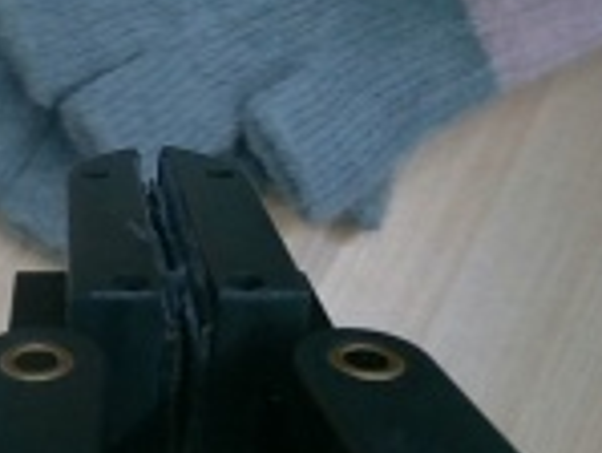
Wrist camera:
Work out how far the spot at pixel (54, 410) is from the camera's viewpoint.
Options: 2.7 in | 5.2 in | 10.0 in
2.7 in
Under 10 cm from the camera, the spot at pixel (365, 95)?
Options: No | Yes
No
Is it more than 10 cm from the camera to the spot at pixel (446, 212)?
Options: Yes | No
Yes
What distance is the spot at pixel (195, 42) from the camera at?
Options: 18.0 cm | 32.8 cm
18.0 cm
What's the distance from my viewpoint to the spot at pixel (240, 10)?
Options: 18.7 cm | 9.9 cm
18.7 cm
